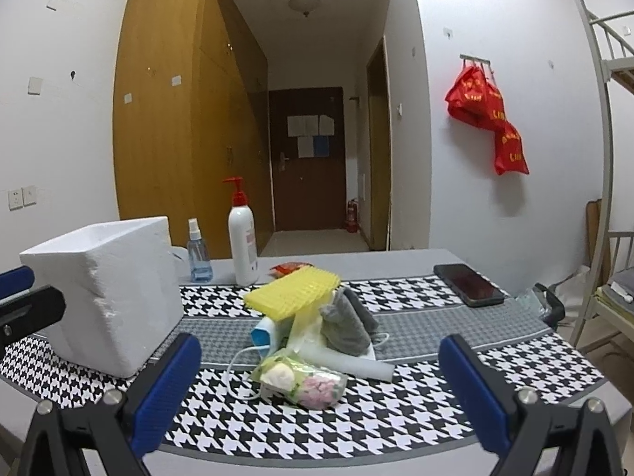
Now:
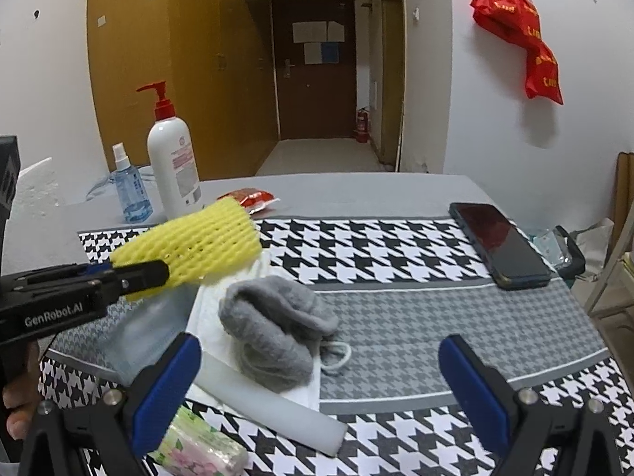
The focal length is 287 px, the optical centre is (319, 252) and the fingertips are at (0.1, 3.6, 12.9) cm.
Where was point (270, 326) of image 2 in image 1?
[354, 311]
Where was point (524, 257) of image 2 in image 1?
[484, 288]
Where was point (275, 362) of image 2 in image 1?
[355, 332]
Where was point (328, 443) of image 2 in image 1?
[386, 375]
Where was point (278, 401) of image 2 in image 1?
[354, 358]
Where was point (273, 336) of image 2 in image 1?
[356, 317]
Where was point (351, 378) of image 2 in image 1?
[389, 350]
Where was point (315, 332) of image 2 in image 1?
[369, 323]
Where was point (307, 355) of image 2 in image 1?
[367, 335]
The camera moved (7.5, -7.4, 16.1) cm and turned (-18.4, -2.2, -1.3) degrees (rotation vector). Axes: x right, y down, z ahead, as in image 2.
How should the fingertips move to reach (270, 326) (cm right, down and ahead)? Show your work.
In image 1: (354, 311)
Lens distortion: small
Without the rotation = (354, 311) rotated by (18.4, 2.2, 1.3) degrees = (364, 219)
Parallax in y = 219 − 326 = -107 px
Pixels from centre = 219 − 252 = -33 px
Depth = (focal length × move down − pixels from centre × move ahead) ÷ parallax = (287 × (-7.4) − (-33) × 16.1) ÷ (-107) = (-2123.8 − (-531.3)) ÷ (-107) = -1592.5 ÷ (-107) = 14.9 cm
Right of the camera = (x − centre x) × depth ÷ focal length = (270 − 319) × 14.9 ÷ 287 = -2.5 cm
Down from the camera = (y − centre y) × depth ÷ focal length = (326 − 252) × 14.9 ÷ 287 = 3.8 cm
From the fingertips = (right, down, depth) − fingertips = (-2.5, 3.8, 14.9) − (0.1, 3.6, 12.9) = (-2.6, 0.2, 2.0) cm
If I closed now, would that point be between the fingertips? no
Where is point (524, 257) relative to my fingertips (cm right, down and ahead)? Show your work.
In image 1: (484, 288)
Lens distortion: too large to triangulate
Estimated depth ≈ 26.0 cm
Right of the camera ≈ 22.9 cm
Down from the camera ≈ 0.5 cm
From the fingertips = (right, down, depth) − fingertips = (22.9, 0.5, 26.0) − (0.1, 3.6, 12.9) = (22.8, -3.1, 13.1) cm
If I closed now, would that point be between the fingertips? no
